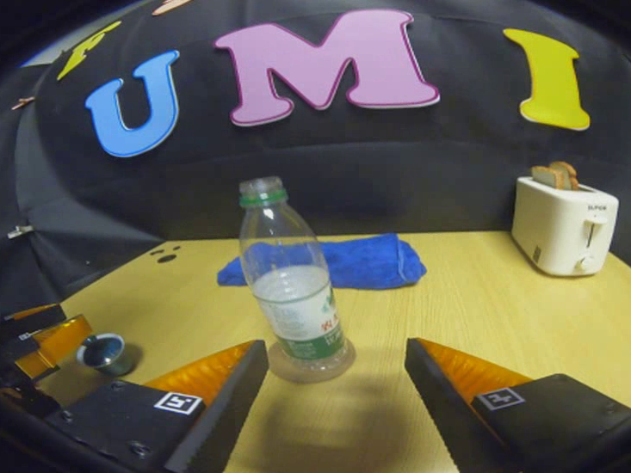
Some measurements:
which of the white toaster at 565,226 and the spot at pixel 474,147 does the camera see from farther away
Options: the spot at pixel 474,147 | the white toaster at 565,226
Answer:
the spot at pixel 474,147
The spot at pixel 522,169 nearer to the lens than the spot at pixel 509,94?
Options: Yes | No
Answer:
No
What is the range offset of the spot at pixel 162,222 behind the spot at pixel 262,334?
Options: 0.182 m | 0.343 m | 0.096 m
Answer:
0.343 m
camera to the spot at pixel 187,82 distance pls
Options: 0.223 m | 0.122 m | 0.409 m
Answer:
0.409 m
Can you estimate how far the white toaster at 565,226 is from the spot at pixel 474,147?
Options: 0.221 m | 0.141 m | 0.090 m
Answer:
0.221 m
